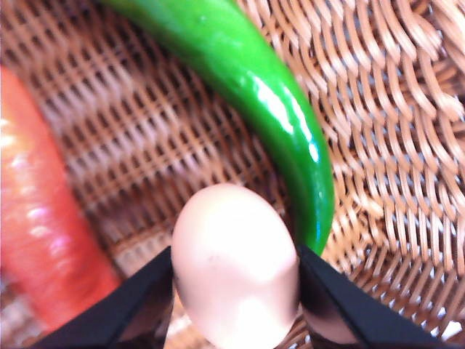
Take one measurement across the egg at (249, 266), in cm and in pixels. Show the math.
True size ≈ 3.9 cm
Opposite edges: (173, 266), (297, 266)
Apparent size = 297 - 173 = 124 px
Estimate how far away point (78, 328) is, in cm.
7.2
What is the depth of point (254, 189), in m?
0.14
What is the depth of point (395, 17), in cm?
10.3
